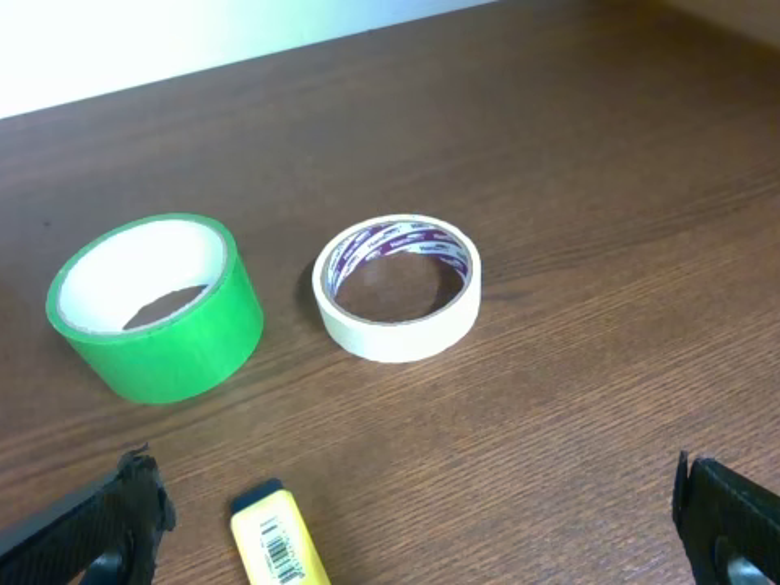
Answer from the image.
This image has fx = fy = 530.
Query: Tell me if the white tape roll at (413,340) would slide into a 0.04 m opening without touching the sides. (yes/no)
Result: no
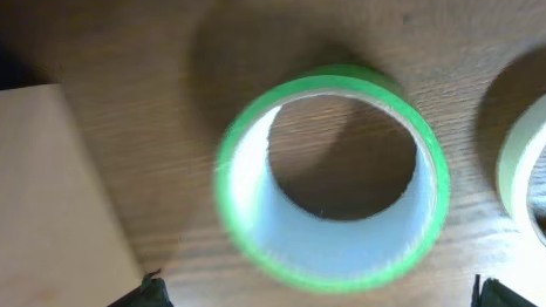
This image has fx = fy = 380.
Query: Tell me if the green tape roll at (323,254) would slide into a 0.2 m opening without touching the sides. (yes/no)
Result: yes
